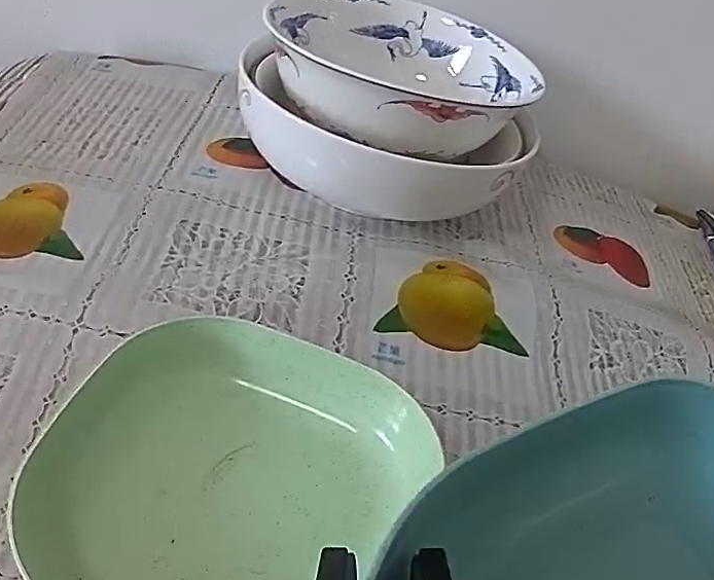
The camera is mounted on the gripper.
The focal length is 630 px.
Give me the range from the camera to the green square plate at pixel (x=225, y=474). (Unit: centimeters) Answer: 23.7 cm
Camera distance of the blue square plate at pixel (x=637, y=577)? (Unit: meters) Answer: 0.128 m
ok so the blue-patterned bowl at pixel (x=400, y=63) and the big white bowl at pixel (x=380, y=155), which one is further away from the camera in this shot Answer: the blue-patterned bowl
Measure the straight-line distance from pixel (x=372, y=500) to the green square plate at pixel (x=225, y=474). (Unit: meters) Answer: 0.059 m
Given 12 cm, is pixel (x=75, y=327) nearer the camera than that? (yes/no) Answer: no
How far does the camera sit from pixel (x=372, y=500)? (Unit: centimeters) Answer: 23.9 cm
